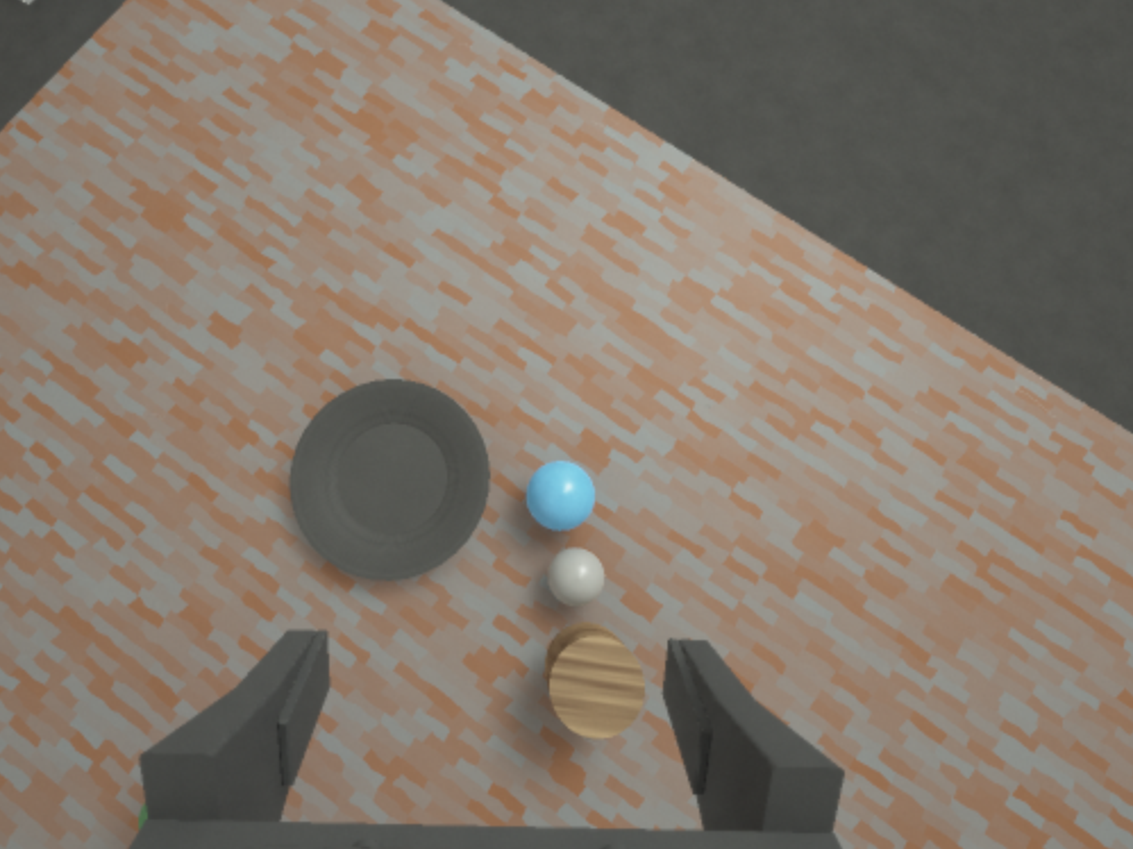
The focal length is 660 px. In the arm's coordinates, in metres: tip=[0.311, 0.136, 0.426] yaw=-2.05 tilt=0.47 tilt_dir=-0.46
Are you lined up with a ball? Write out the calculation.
Ball: pixel (575, 577)
Spot straight below the gripper: (505, 563)
Error right in the image ≈ 0.047 m
Error up in the image ≈ -0.005 m
Image right, in the arm's axes = (cos(yaw), sin(yaw)) = (cos(-2.05), sin(-2.05)) = (-0.461, -0.887)
Image up, in the arm's axes = (-sin(yaw), cos(yaw)) = (0.887, -0.461)
Move = error right × image right + error up × image up = 0.047 × (-0.461, -0.887) + (-0.005) × (0.887, -0.461) = (-0.026, -0.039) m
Target = tip + move = (0.311, 0.136) + (-0.026, -0.039) = (0.285, 0.097) m
Distance to move = √((-0.026)² + (-0.039)²) = 0.047 m
Lined up (within 0.02 m)? 0.047 ≥ 0.02, so no
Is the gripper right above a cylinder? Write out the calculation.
Cylinder: pixel (593, 679)
Spot straight below the gripper: (505, 563)
Error right in the image ≈ 0.056 m
Error up in the image ≈ -0.064 m
Image right, in the arm's axes = (cos(yaw), sin(yaw)) = (cos(-2.05), sin(-2.05)) = (-0.461, -0.887)
Image up, in the arm's axes = (-sin(yaw), cos(yaw)) = (0.887, -0.461)
Move = error right × image right + error up × image up = 0.056 × (-0.461, -0.887) + (-0.064) × (0.887, -0.461) = (-0.083, -0.020) m
Target = tip + move = (0.311, 0.136) + (-0.083, -0.020) = (0.228, 0.116) m
Distance to move = √((-0.083)² + (-0.020)²) = 0.085 m
Lined up (within 0.02 m)? 0.085 ≥ 0.02, so no
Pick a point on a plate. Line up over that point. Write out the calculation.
Plate: pixel (389, 480)
Spot straight below the gripper: (505, 563)
Error right in the image ≈ -0.087 m
Error up in the image ≈ 0.057 m
Image right, in the arm's axes = (cos(yaw), sin(yaw)) = (cos(-2.05), sin(-2.05)) = (-0.461, -0.887)
Image up, in the arm's axes = (-sin(yaw), cos(yaw)) = (0.887, -0.461)
Move = error right × image right + error up × image up = -0.087 × (-0.461, -0.887) + 0.057 × (0.887, -0.461) = (0.091, 0.051) m
Target = tip + move = (0.311, 0.136) + (0.091, 0.051) = (0.402, 0.187) m
Distance to move = √(0.091² + 0.051²) = 0.104 m
Already lined up (within 0.02 m)? 0.104 ≥ 0.02, so no
